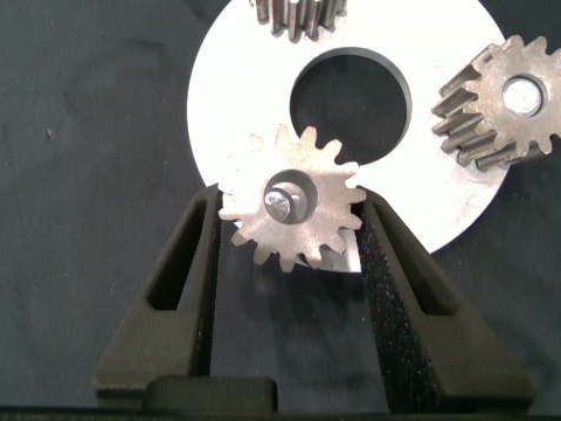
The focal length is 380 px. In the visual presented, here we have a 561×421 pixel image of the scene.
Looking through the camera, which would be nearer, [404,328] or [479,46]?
[404,328]

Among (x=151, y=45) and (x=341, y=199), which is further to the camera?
(x=151, y=45)

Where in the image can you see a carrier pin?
[279,201]

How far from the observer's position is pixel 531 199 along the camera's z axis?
175mm

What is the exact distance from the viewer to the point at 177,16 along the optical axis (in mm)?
174

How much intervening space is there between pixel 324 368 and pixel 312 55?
5.48 inches

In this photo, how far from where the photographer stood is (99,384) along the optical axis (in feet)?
0.206

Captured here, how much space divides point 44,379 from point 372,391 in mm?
147

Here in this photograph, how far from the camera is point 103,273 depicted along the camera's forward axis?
0.549 ft

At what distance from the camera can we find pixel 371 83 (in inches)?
6.93

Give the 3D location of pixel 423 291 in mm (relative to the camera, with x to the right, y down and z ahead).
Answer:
(33, 19, 91)

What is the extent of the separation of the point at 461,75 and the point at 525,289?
0.322 ft

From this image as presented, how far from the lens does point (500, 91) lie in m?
0.139

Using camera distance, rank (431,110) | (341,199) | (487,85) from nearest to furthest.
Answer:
(341,199), (487,85), (431,110)

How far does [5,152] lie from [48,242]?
4.8 centimetres

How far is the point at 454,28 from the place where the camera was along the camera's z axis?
16.9 cm

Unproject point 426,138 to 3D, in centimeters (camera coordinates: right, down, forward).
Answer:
(6.2, -3.1, 16.7)

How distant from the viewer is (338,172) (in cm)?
10.6
